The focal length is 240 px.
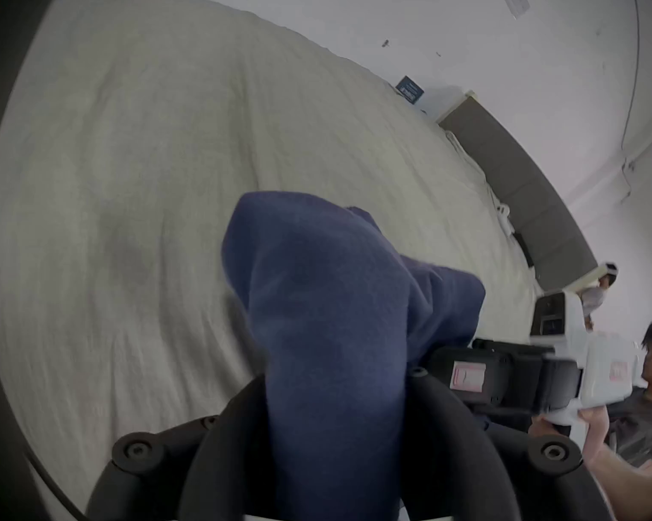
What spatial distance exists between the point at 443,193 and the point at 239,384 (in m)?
0.491

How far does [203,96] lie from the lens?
0.167m

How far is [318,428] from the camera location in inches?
2.53

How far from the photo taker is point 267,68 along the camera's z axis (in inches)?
10.56

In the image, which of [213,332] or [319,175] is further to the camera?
[319,175]

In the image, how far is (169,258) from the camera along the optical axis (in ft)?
0.341

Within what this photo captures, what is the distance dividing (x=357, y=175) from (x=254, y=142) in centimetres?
12.1

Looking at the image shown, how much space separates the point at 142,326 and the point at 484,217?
0.792 meters

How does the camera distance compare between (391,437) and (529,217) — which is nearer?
(391,437)

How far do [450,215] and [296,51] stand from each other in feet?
1.636

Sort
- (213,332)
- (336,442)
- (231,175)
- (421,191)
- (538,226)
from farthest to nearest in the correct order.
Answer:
(538,226), (421,191), (231,175), (213,332), (336,442)

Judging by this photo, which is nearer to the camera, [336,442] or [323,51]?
[336,442]

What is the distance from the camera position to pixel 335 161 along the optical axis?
0.240 metres

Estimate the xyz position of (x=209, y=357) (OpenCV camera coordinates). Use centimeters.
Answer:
(-5.2, 4.3, 9.5)

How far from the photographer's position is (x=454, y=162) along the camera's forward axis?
744 millimetres

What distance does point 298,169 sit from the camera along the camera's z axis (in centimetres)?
19.7

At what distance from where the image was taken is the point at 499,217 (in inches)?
30.49

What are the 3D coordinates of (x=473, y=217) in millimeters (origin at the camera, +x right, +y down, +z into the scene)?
(369, -109, 528)

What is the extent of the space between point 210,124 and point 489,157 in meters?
1.253

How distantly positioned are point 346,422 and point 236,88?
0.285 meters

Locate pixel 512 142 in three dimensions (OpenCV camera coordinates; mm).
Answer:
(897, -576, 845)

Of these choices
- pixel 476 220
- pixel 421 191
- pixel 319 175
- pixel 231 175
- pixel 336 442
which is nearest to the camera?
pixel 336 442

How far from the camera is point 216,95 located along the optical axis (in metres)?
0.178
